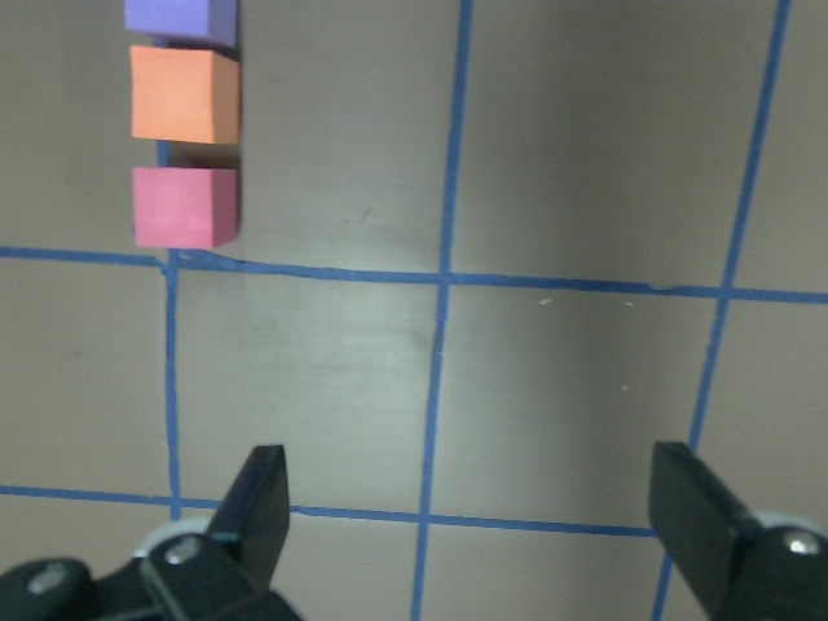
For the orange block at x=185, y=89, the width is 0.074 m.
